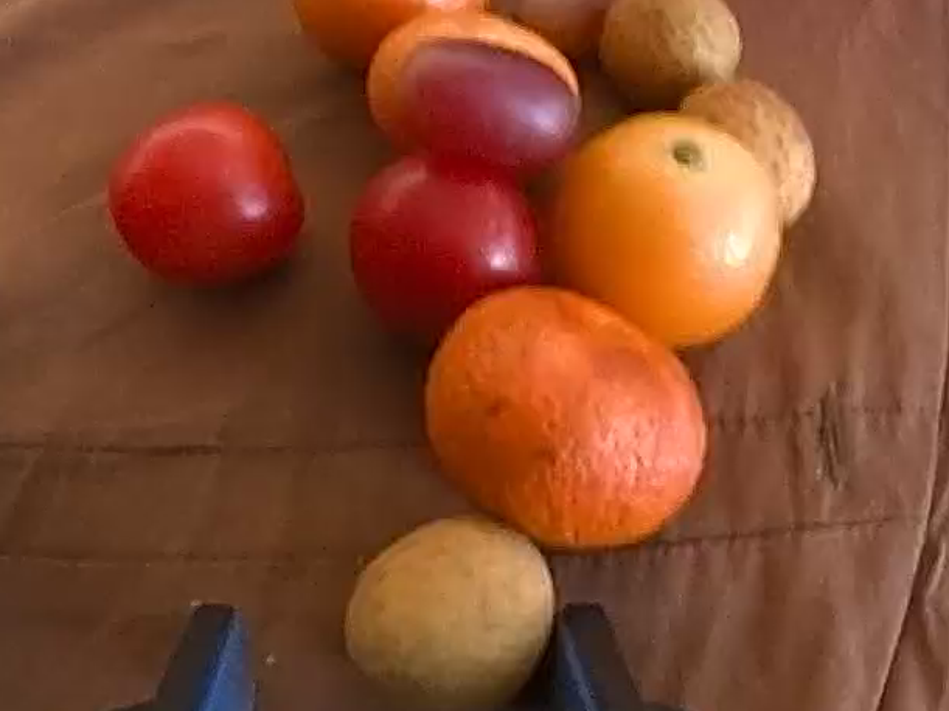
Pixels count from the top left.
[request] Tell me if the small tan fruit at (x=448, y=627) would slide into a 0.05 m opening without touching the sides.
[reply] Yes.
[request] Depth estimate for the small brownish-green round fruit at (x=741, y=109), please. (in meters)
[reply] Close to 0.146 m.
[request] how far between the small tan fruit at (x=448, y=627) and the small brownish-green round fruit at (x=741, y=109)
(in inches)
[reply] My estimate is 3.8 in.
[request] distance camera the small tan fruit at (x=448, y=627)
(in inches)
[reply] Looks like 4.4 in.
